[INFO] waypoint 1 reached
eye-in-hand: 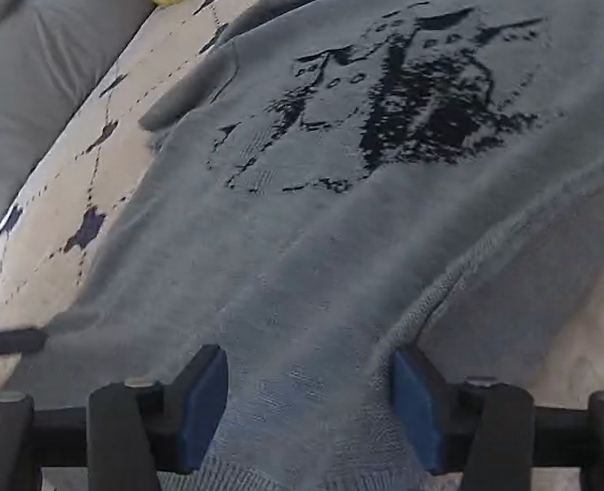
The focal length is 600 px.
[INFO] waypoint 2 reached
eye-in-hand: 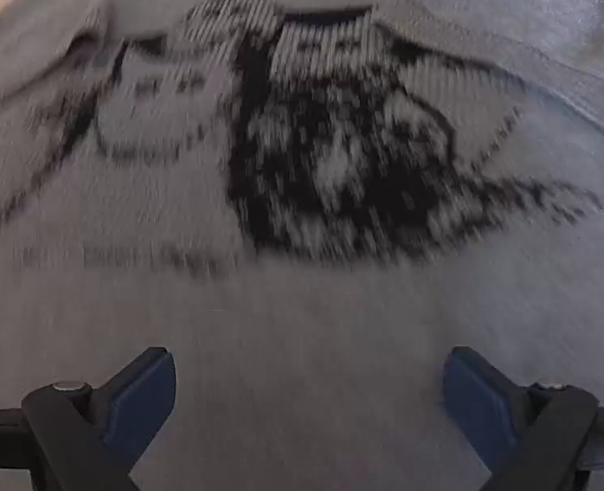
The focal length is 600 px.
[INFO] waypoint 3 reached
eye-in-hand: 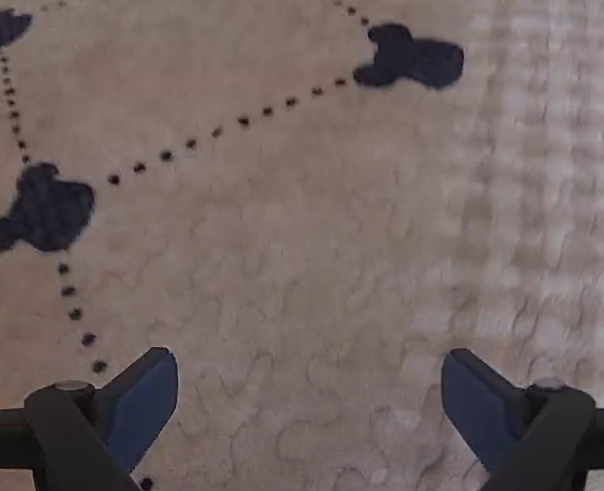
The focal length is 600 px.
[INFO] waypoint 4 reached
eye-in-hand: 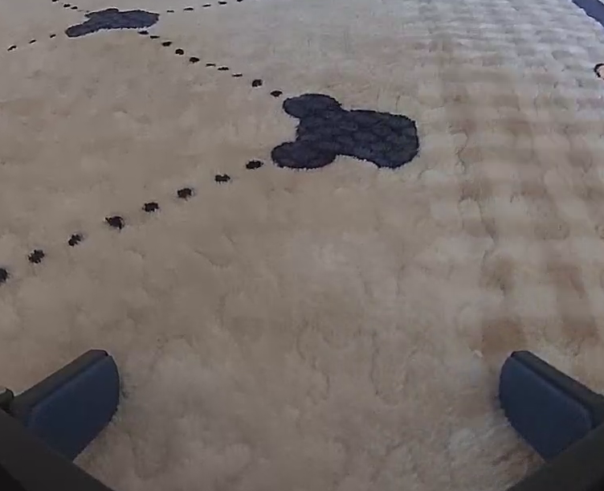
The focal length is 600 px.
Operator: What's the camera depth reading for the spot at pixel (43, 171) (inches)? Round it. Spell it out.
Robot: Eight inches
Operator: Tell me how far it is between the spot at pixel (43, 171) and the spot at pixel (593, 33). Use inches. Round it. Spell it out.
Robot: Fourteen inches
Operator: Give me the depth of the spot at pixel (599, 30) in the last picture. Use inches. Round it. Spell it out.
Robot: Fourteen inches
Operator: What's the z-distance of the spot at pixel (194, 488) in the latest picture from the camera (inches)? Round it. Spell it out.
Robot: Five inches
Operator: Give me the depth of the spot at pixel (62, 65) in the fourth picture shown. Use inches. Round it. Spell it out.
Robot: Twelve inches
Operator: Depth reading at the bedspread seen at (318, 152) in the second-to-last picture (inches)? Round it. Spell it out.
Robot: Eleven inches
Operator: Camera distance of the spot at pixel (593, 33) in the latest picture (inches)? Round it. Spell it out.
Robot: Fourteen inches
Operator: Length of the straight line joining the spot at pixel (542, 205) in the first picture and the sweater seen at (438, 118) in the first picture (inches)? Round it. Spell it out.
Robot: Four inches
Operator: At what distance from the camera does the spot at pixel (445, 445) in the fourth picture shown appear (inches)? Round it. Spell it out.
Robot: Five inches
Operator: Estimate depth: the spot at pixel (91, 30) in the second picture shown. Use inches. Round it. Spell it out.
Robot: Twelve inches
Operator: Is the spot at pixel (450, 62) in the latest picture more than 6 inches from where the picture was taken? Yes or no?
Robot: Yes
